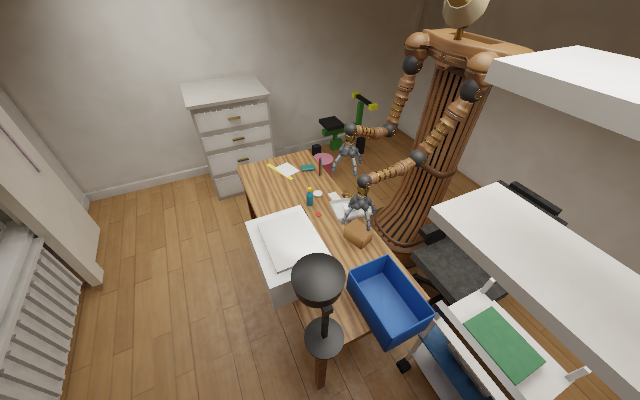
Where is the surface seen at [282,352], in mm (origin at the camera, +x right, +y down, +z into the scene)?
(-275, 1120, 1962)

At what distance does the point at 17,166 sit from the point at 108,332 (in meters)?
1.34

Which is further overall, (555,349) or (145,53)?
(145,53)

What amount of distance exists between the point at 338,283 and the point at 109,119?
2.98m

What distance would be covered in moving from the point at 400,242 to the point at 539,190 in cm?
175.4

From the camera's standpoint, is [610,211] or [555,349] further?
[610,211]

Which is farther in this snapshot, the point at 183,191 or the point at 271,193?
the point at 183,191

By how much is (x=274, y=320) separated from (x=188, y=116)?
2393 mm

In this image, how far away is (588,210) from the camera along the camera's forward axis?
2.49 meters

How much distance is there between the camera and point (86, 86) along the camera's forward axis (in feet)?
8.15

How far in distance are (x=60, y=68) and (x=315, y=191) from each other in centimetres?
248.8

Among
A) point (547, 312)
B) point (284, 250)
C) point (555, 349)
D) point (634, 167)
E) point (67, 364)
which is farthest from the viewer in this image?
point (634, 167)

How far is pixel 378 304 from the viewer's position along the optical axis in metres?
1.46

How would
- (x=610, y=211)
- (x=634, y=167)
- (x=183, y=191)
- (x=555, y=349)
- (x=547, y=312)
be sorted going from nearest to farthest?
(x=547, y=312)
(x=555, y=349)
(x=634, y=167)
(x=610, y=211)
(x=183, y=191)

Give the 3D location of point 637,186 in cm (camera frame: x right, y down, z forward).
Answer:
(255.7, -10.9, 215.3)

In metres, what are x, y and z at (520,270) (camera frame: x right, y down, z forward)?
(0.452, 0.159, 0.602)

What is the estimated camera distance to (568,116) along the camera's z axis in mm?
2424

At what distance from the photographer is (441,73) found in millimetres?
1669

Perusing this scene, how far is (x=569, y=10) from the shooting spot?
222.0 centimetres

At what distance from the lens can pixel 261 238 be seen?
1509 mm

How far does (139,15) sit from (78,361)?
280.4 cm

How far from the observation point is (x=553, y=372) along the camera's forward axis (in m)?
1.27

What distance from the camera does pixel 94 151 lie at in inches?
111.81
